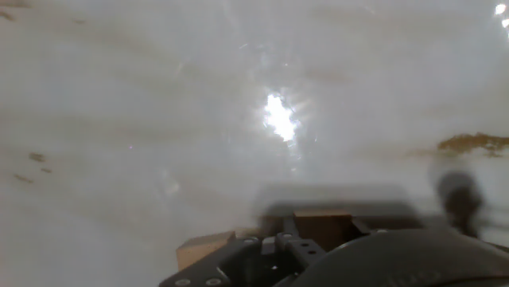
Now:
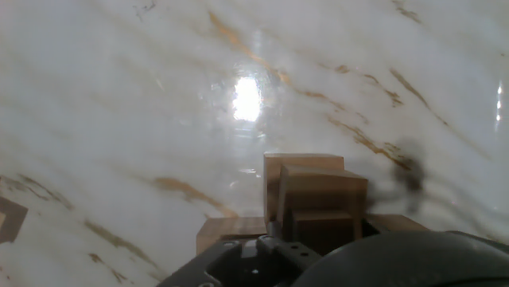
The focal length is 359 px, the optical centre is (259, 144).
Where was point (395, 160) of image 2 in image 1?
out of view
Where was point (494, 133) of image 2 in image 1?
out of view
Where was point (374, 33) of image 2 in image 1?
out of view
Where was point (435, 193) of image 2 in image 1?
out of view
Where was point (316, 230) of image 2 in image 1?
moved
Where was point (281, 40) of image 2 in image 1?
out of view
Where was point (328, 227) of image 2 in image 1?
moved
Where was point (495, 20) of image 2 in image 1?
out of view
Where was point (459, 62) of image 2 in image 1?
out of view
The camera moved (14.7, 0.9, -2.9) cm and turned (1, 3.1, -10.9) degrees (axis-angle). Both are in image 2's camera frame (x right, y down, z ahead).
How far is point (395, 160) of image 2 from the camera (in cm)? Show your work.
Match in image 1: out of view, so can't triangulate
Depth by eye: about 33.0 cm
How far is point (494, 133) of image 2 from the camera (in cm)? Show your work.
Match in image 1: out of view, so can't triangulate
Depth by eye: about 33.0 cm
